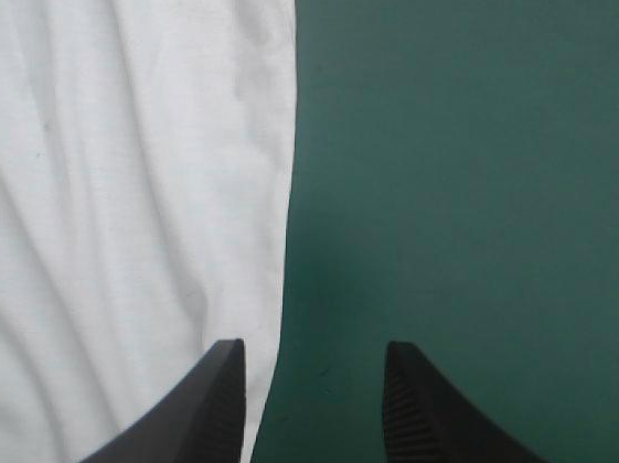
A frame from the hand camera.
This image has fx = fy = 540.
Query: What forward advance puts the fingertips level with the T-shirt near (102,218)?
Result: About 15.4 cm.
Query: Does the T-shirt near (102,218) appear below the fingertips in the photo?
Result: No.
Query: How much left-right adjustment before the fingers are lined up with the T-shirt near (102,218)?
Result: Left by 10.5 cm.
